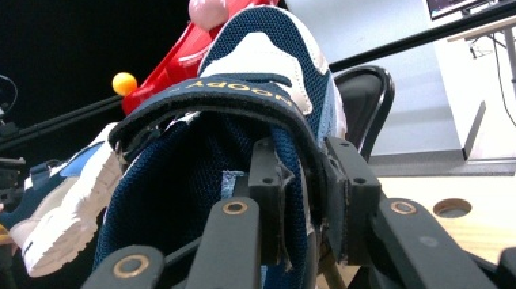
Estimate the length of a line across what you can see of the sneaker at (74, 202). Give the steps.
Real size ≈ 11.0 cm
Edge pixels: (52, 164), (93, 235)
Size in pixels = √((93 - 52)² + (235 - 164)²) = 82 px
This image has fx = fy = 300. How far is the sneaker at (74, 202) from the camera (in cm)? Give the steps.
Distance from the camera = focal length · real size / size in pixels = 300 · 11.0 / 82 = 40.2 cm
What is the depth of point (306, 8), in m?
1.776
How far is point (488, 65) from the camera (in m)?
1.648
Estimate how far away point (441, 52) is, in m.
1.519
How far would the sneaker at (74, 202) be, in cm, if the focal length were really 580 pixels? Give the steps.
Distance from the camera = focal length · real size / size in pixels = 580 · 11.0 / 82 = 77.8 cm
